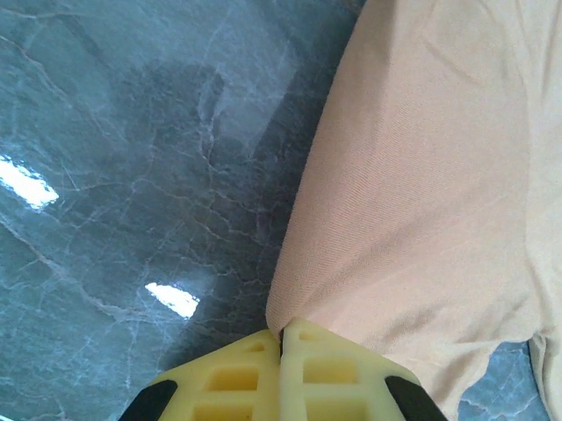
Operator: Estimate depth: the surface at <269, 85>.
Robot: about 10.6 cm
Operator: Say whether the surface at <43, 82> sits closer to the lens than the surface at <251, 220> does. (Y/N)
Robot: Y
Operator: The table seen at <132, 174> is how far from the camera?
Robot: about 10.2 cm
